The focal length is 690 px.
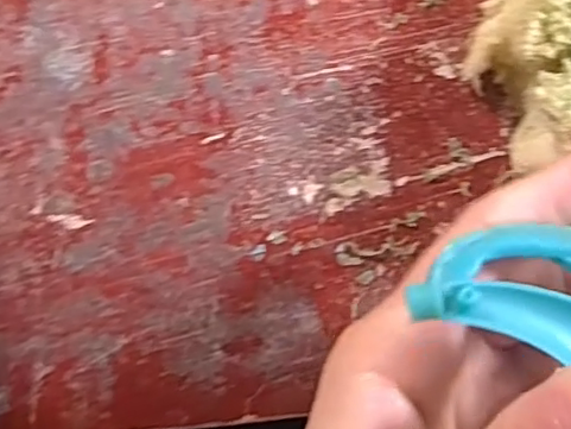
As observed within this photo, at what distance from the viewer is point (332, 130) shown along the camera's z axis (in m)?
0.193

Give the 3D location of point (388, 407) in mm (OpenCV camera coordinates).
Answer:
(22, 39, 143)

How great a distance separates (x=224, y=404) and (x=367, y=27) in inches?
4.48

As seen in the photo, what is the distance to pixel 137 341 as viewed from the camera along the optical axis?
0.205 metres

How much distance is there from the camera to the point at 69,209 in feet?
0.653

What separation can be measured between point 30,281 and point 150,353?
0.037 metres

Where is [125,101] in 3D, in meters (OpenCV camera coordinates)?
(-0.042, -0.031, 0.194)

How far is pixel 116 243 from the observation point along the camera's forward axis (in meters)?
0.200

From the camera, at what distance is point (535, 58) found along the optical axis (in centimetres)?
14.9

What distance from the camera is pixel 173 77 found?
19.2 cm

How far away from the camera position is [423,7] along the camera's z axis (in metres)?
0.185

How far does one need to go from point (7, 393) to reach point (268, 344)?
0.071m

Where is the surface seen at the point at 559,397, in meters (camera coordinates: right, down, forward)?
(0.048, 0.032, 0.118)

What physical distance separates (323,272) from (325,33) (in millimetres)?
67

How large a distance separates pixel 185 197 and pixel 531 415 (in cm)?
11.2

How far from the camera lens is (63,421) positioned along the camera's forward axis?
210mm

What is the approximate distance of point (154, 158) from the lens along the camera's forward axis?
0.197 metres

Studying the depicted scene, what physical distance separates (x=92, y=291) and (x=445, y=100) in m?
0.111
